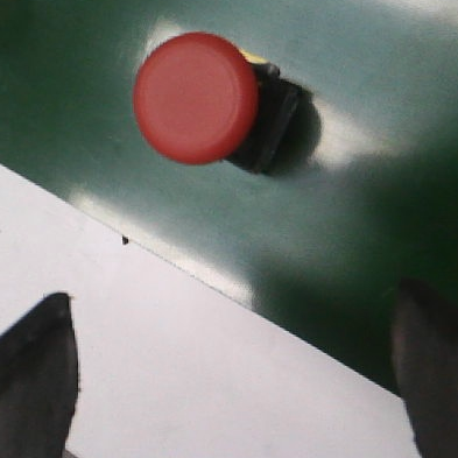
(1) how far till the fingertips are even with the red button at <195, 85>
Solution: The red button at <195, 85>: 70 mm.
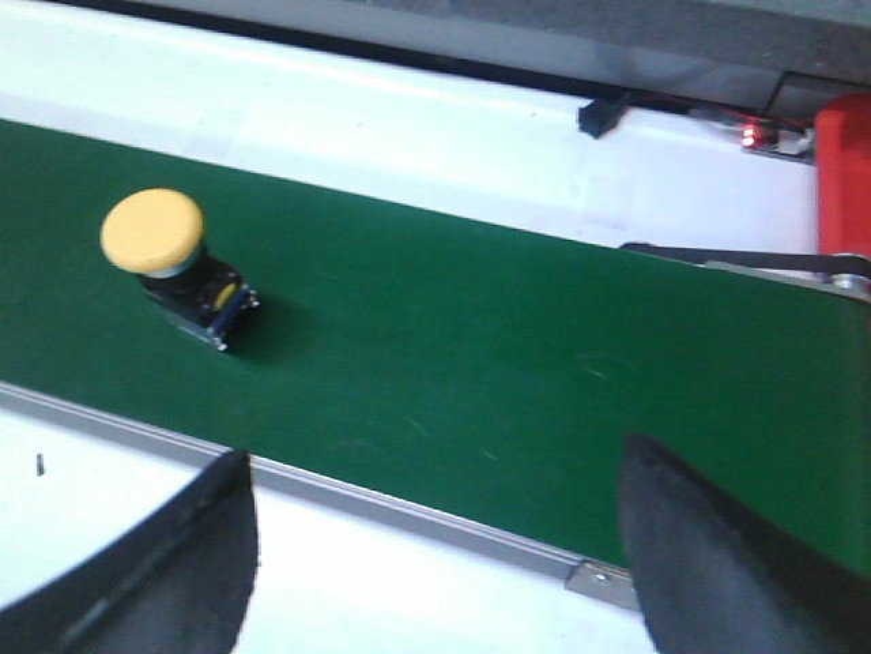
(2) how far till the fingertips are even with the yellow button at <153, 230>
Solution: The yellow button at <153, 230>: 142 mm.
